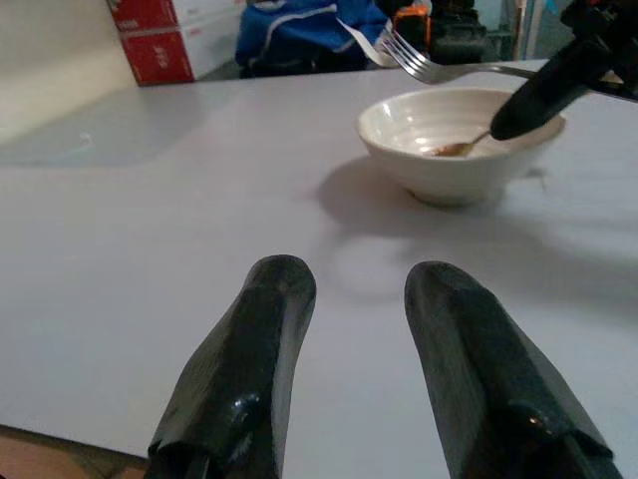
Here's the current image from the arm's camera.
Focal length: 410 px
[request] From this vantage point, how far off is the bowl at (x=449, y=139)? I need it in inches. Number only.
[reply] 14.4
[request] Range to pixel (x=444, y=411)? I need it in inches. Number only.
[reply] 3.0
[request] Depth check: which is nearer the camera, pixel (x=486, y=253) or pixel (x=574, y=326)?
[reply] pixel (x=574, y=326)
